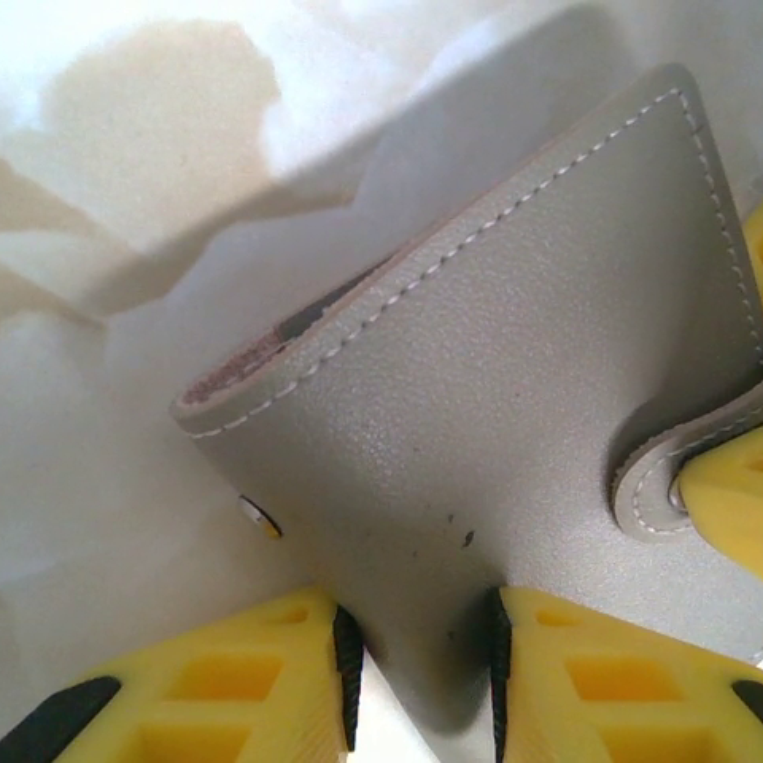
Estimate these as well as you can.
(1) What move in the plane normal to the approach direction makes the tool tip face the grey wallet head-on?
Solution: right 7 millimeters, up 33 millimeters
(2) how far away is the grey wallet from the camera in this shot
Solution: ~79 millimeters
